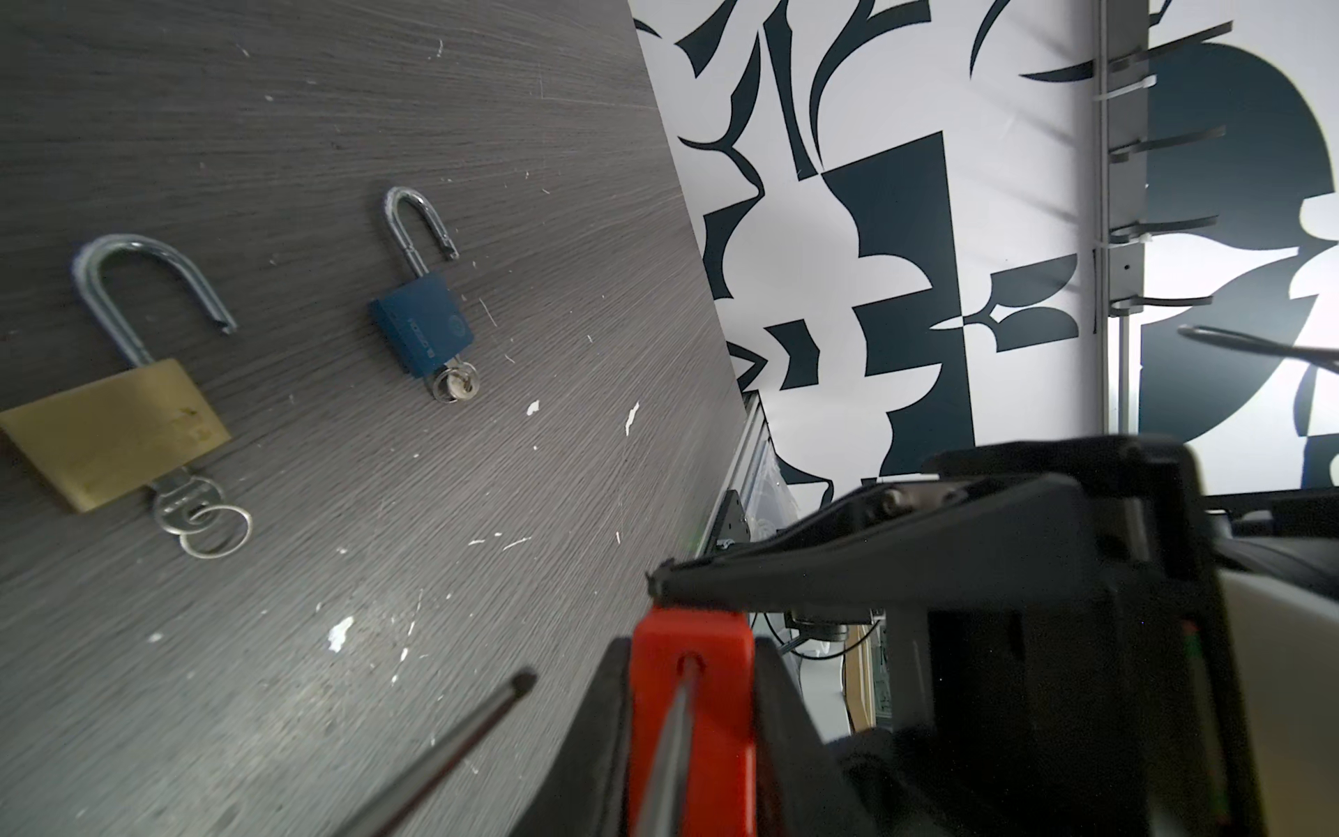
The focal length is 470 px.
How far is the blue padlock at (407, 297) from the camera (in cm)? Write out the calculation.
Actual size ≈ 3.4 cm
Edge pixels: (370, 304), (449, 290)
Apparent size = √((449 − 370)² + (304 − 290)²) = 80 px
Depth = focal length × actual size / apparent size = 470 × 3.4 / 80 = 20.0 cm
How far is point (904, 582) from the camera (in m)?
0.084
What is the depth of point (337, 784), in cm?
16.5
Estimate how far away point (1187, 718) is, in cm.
7.7
